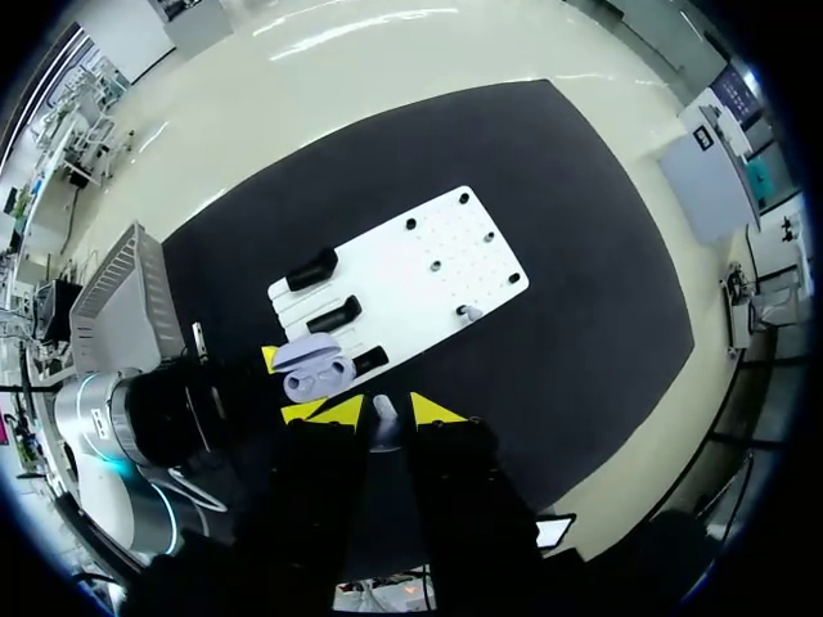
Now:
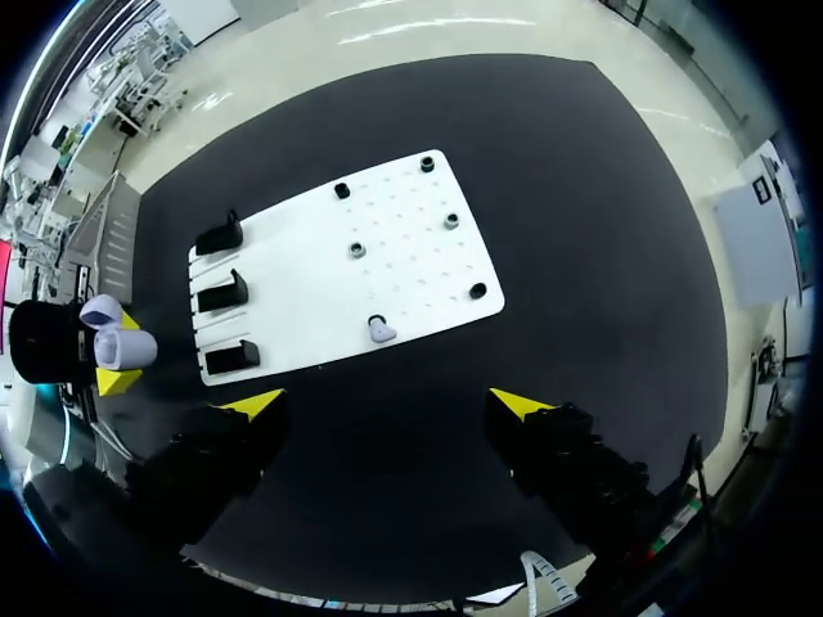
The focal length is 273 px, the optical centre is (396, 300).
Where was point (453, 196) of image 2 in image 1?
[485, 219]
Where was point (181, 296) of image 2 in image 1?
[267, 331]
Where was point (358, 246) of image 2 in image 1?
[437, 262]
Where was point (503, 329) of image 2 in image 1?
[532, 299]
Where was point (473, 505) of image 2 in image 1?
[543, 416]
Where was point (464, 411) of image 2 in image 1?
[524, 353]
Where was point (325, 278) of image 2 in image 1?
[417, 288]
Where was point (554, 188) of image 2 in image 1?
[542, 201]
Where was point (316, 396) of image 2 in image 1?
[430, 372]
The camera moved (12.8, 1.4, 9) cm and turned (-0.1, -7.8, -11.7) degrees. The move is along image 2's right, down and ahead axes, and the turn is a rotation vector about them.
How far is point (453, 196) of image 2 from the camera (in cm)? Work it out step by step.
Match in image 1: (485, 219)
Lens distortion: too large to triangulate
Depth ≈ 22.2 cm
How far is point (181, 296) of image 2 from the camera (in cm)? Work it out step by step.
Match in image 1: (267, 331)
Lens distortion: too large to triangulate
Depth ≈ 24.4 cm
